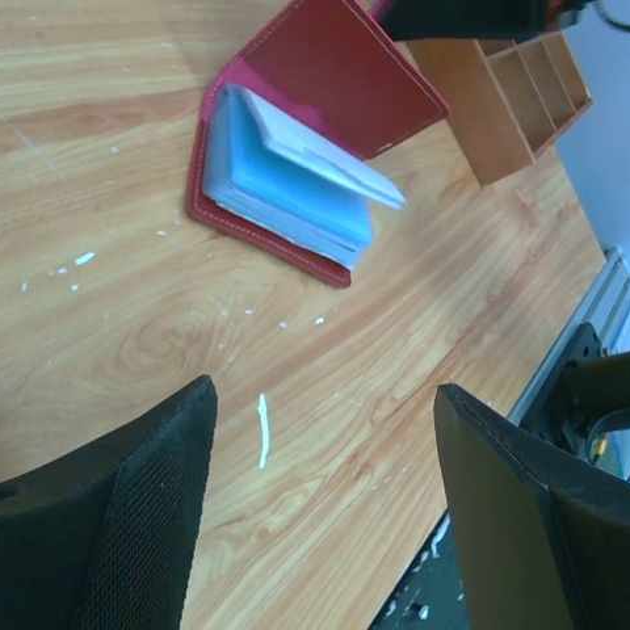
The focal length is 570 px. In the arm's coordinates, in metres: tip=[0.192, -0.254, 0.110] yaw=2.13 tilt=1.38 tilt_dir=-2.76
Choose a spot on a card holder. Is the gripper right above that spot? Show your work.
Card holder: at (320, 64)
Going straight down, the gripper lands at: (146, 450)
Offset right in the image ~ 0.035 m
Offset up in the image ~ 0.189 m
Image right, in the arm's axes = (cos(yaw), sin(yaw)) = (cos(2.13), sin(2.13)) = (-0.531, 0.848)
Image up, in the arm's axes = (-sin(yaw), cos(yaw)) = (-0.848, -0.531)
Move = offset right * image right + offset up * image up = 0.035 * (-0.531, 0.848) + 0.189 * (-0.848, -0.531) = (-0.179, -0.071) m
Goal = tip + move = (0.192, -0.254) + (-0.179, -0.071) = (0.013, -0.325) m
Length of the move = sqrt((-0.179)**2 + (-0.071)**2) = 0.193 m
Lined up (within 0.02 m)? 0.193 >= 0.02, so no
